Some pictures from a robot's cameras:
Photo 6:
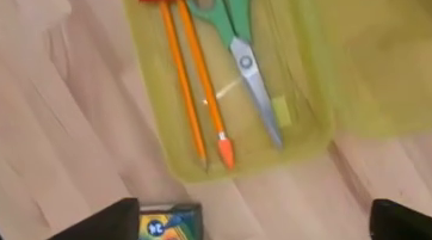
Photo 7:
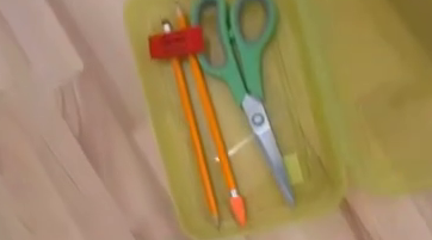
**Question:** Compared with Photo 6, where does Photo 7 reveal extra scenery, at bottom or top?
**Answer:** top

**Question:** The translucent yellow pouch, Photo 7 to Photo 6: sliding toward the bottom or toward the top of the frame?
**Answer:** toward the top

